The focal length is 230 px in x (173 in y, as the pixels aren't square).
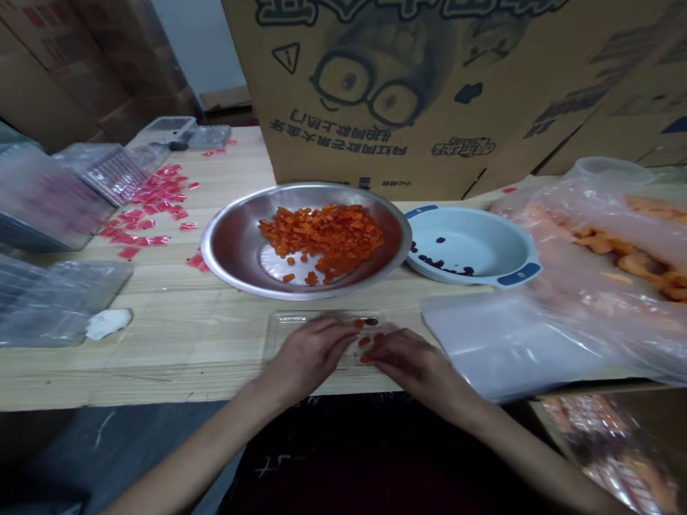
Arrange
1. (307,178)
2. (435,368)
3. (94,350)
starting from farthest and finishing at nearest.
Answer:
(307,178), (94,350), (435,368)

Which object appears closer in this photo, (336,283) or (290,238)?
(336,283)

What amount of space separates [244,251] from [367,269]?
24.9 centimetres

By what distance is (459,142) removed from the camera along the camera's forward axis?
475 mm

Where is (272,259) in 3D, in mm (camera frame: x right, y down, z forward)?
(-152, 5, 480)

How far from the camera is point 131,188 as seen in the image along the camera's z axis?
630 millimetres

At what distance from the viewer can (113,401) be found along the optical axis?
293 millimetres

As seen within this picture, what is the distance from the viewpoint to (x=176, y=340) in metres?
0.362

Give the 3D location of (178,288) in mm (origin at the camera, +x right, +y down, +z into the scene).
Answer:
(-326, 80, 424)

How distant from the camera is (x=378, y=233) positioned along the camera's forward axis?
19.06 inches

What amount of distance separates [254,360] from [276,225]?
35.5cm

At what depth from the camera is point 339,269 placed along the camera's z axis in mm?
471

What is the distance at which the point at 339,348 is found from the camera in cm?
28.9

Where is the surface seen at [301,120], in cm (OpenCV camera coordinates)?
(-7.8, -32.6, 41.8)

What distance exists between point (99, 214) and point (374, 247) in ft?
2.319

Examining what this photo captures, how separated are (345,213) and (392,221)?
11.3 cm

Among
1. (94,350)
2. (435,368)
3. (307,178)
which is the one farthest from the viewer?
(307,178)

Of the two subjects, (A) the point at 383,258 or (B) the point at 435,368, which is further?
(A) the point at 383,258

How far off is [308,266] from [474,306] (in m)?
0.322

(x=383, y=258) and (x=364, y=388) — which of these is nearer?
(x=364, y=388)

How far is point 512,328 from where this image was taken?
1.417ft

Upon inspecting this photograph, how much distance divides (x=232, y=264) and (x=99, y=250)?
366 millimetres

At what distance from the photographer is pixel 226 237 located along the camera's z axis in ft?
1.384
